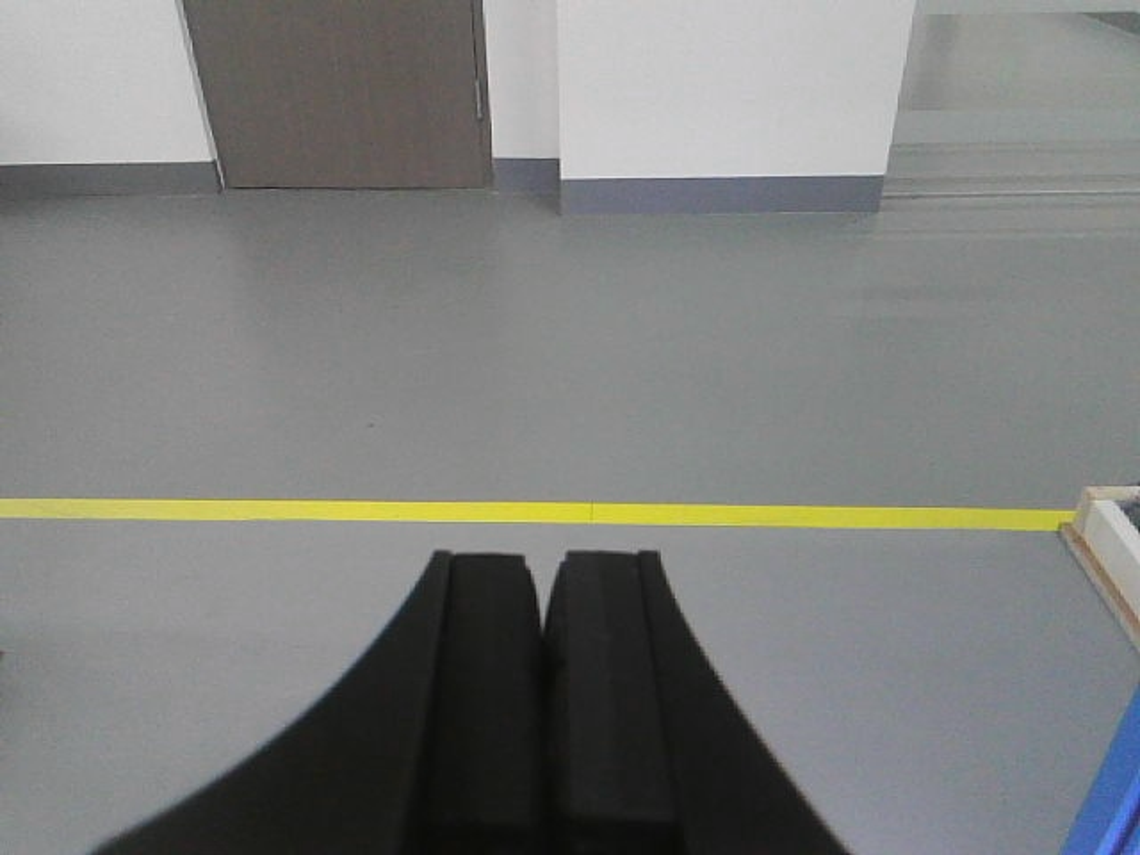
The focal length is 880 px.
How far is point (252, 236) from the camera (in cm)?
265.0
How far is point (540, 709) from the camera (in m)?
0.103
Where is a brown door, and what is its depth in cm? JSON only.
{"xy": [341, 89], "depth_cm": 279.4}
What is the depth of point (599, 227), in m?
2.592
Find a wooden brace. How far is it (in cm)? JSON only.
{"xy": [1108, 554], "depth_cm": 130.3}
